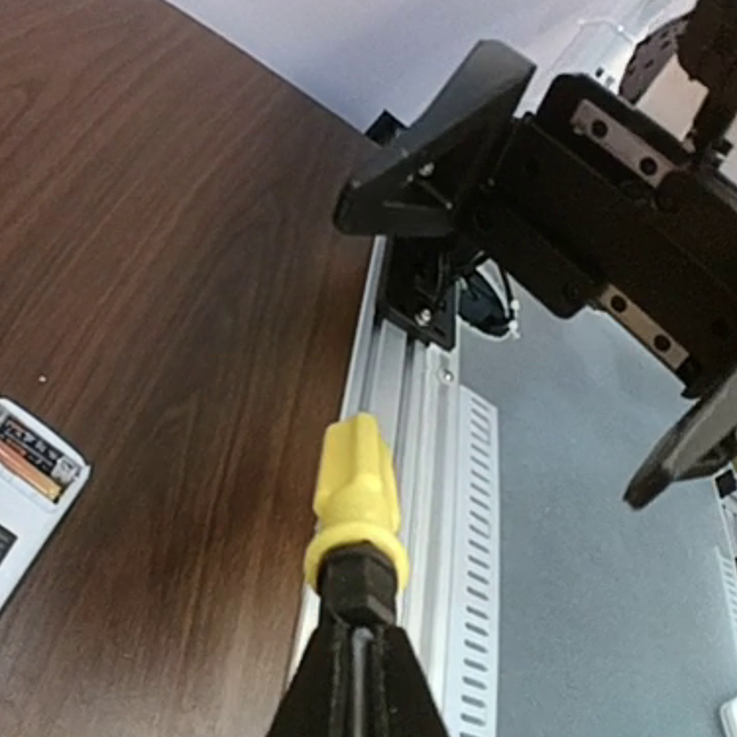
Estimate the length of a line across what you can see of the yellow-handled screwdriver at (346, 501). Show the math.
True size ≈ 1.9 cm
Edge pixels: (312, 498), (400, 507)
Size in the image = sqrt((400 - 312)^2 + (507 - 498)^2) = 88 px
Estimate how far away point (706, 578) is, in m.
0.537
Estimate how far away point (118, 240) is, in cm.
36.3
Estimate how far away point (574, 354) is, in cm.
63.4
